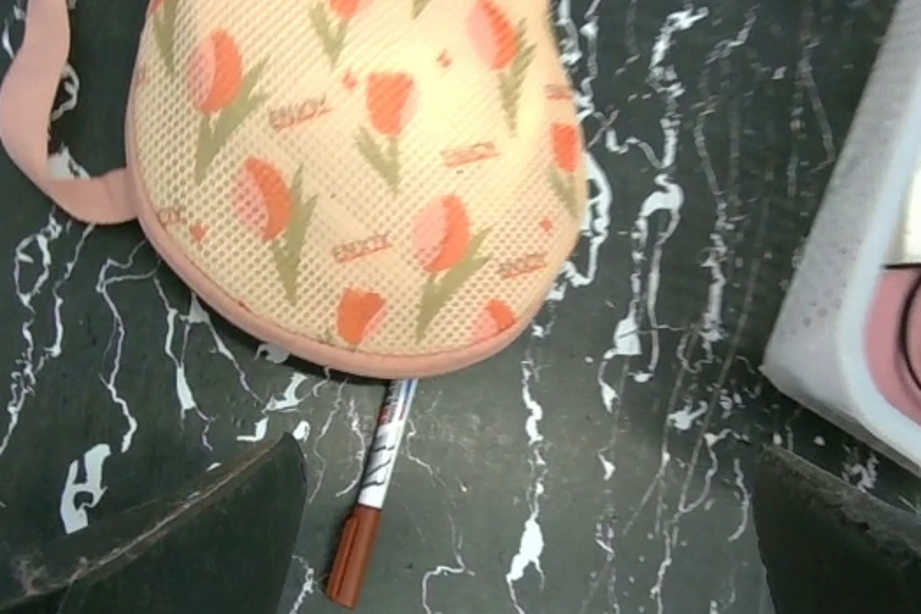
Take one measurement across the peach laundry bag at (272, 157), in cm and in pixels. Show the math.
Physical size ≈ 21.8 cm
Edges: (11, 157), (581, 157)
Size in pixels = 581 - 11 = 570 px
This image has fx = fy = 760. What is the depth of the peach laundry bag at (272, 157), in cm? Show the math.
Distance from the camera = focal length * physical size / size in pixels = 760 * 21.8 / 570 = 29.1 cm
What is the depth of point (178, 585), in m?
0.099
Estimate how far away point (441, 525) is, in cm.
32.4
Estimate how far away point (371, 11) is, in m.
0.276
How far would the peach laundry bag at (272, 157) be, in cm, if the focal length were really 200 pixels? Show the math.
Distance from the camera = focal length * physical size / size in pixels = 200 * 21.8 / 570 = 7.6 cm
